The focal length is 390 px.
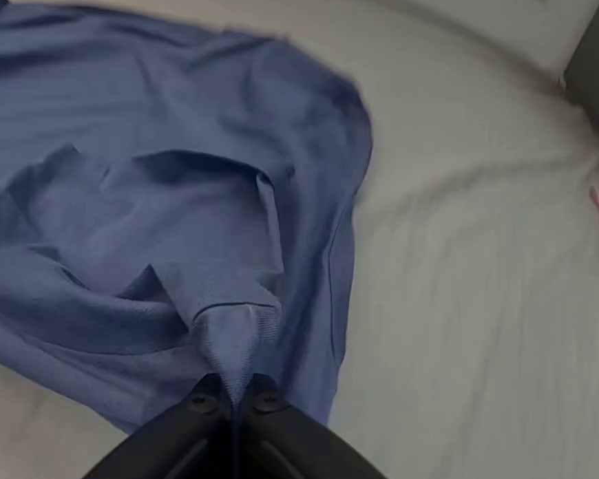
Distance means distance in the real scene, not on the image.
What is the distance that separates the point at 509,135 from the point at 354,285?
1.485 feet

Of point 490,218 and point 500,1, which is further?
point 500,1

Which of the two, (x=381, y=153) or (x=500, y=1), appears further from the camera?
(x=500, y=1)

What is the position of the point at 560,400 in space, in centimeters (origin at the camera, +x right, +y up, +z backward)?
(22.4, -13.7, -27.0)

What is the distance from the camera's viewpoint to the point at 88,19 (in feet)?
1.276

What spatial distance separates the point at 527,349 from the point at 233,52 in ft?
1.382

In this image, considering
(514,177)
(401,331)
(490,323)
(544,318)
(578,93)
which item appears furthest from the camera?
(578,93)

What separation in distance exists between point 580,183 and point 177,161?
63.3 centimetres

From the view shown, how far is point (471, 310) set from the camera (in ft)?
0.988

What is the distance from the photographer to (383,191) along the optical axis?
0.359 m

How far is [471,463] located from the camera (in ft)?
0.719

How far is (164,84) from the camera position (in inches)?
13.26

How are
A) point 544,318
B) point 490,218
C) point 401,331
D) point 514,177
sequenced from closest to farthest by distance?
point 401,331 < point 544,318 < point 490,218 < point 514,177

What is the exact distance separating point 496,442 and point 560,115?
838mm

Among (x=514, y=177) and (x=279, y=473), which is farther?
(x=514, y=177)

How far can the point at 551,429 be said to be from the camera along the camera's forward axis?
0.251 metres

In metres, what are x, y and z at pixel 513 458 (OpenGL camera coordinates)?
(0.158, -0.156, -0.228)

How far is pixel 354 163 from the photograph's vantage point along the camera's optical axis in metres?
0.354

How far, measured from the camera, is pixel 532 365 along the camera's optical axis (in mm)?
285

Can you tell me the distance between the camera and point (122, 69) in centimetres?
34.2

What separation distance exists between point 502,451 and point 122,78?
452 millimetres

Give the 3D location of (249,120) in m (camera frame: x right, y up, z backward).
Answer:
(-0.041, 0.101, -0.319)

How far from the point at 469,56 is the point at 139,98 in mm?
796
